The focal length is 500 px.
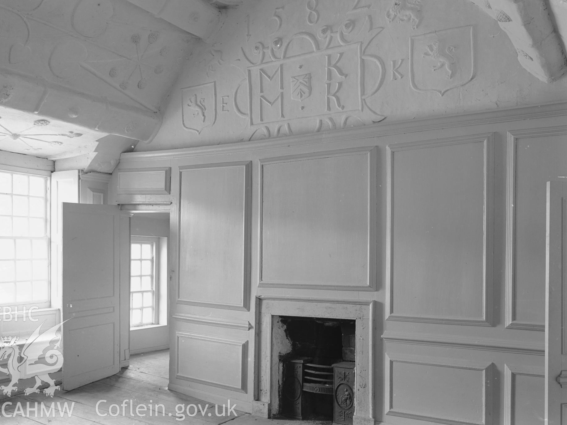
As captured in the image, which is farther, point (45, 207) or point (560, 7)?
point (45, 207)

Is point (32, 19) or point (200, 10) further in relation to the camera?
point (200, 10)

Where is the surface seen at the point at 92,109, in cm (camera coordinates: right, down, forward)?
(-212, -114, 550)

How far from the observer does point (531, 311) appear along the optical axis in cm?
397

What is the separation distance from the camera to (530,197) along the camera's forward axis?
401 centimetres

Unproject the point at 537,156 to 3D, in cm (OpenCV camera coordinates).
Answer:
(204, -45, 400)

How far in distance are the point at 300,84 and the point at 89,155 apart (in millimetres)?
2905

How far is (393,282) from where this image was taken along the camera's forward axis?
4.55 meters

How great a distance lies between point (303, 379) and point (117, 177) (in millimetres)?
3489

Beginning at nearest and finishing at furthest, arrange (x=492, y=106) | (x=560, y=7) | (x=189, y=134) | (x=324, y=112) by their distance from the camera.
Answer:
1. (x=560, y=7)
2. (x=492, y=106)
3. (x=324, y=112)
4. (x=189, y=134)

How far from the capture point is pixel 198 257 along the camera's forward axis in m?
5.73

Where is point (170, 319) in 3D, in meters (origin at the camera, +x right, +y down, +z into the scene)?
(-1.34, 1.27, 5.87)

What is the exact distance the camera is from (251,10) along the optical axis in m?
5.51

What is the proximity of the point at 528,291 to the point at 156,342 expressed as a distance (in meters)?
5.82

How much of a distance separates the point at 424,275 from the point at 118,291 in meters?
4.06

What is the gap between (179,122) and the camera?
6.07 m

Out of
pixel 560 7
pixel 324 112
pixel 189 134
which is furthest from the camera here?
pixel 189 134

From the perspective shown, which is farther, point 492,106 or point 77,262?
point 77,262

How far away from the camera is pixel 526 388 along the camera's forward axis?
13.0 feet

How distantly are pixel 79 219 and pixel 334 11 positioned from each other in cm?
381

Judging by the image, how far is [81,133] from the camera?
581 centimetres

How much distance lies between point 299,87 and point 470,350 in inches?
118

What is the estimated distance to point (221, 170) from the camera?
5.60 meters
